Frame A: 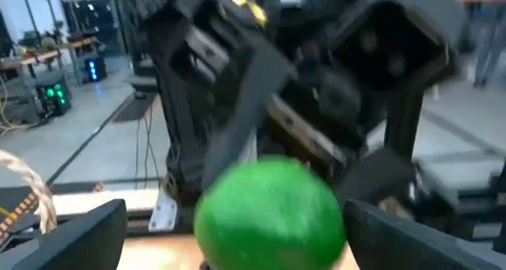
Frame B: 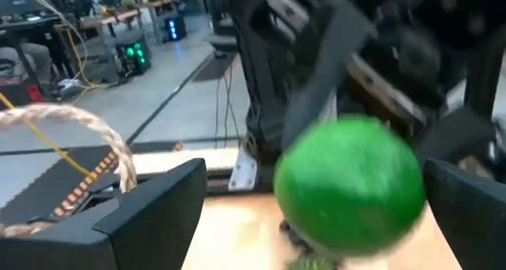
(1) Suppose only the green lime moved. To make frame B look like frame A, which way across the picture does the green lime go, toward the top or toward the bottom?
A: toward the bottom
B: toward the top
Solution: A
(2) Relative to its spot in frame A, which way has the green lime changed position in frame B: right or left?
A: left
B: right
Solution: B
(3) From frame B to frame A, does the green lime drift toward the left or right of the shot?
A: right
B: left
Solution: B
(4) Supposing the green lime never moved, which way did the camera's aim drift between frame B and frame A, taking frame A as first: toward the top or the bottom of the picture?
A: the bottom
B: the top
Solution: A
